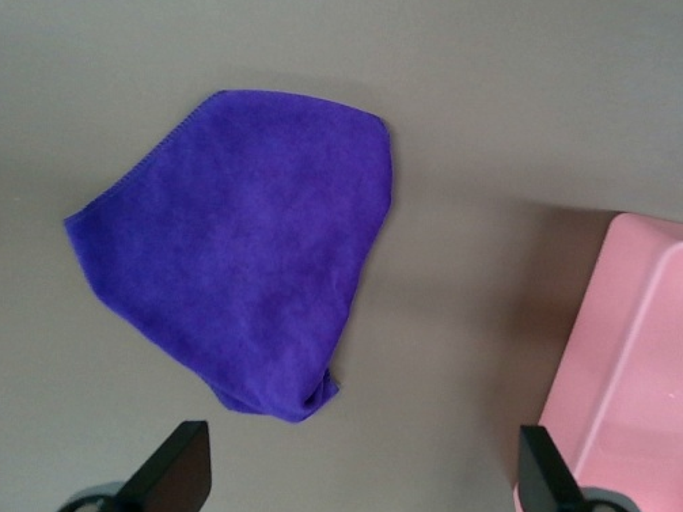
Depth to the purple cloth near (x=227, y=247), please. ~41.6 centimeters
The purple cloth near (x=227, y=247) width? ~21.4 centimeters
